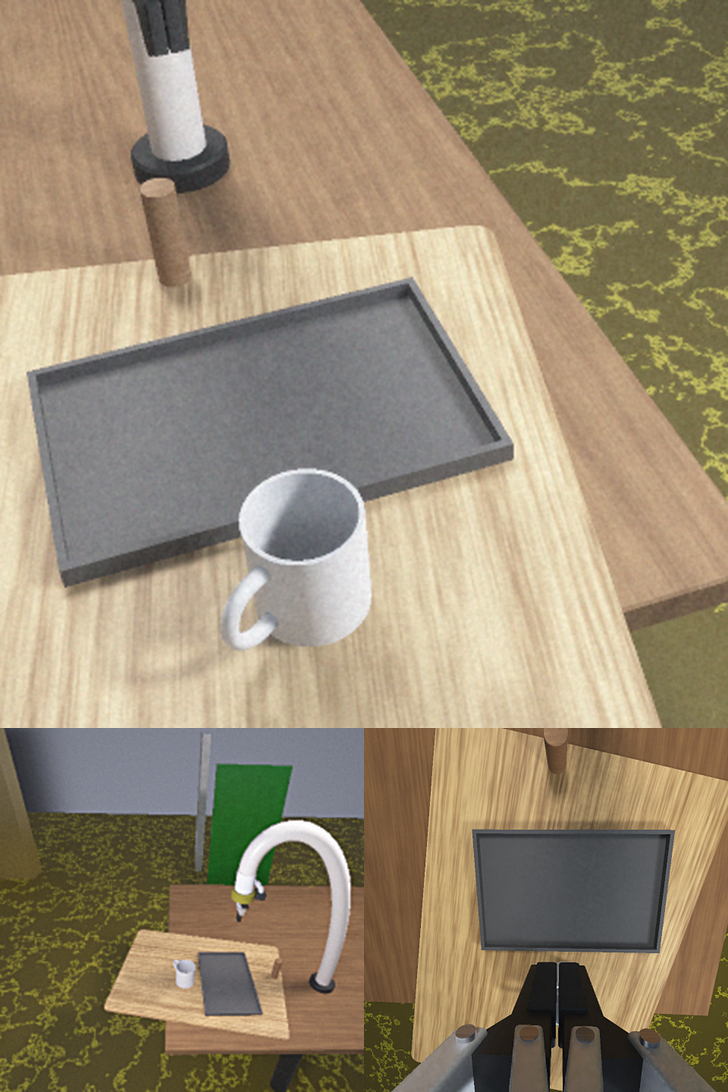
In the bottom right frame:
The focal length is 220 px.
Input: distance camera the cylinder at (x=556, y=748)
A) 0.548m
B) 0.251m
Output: B
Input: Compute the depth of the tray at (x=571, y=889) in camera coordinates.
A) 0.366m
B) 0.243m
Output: A
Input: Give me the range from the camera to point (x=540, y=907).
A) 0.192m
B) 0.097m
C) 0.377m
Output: C
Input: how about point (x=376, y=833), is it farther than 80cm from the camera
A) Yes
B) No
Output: B
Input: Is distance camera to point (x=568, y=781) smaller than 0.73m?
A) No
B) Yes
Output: B
